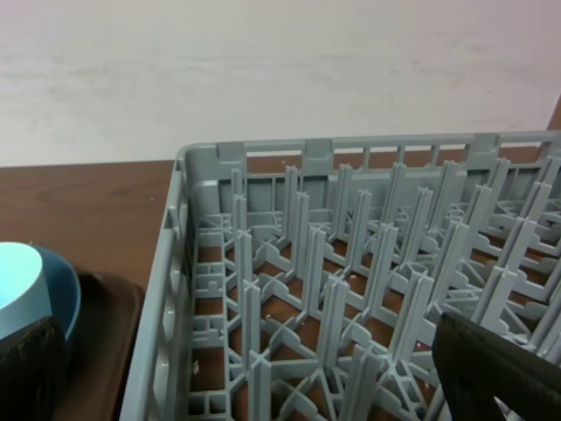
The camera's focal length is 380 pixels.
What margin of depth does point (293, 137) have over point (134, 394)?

About 466 millimeters.

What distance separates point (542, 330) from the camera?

About 293 millimeters.

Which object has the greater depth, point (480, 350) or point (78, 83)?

Point (78, 83).

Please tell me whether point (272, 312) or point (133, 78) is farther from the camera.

Point (133, 78).

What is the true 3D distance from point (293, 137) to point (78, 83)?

About 335 millimeters.

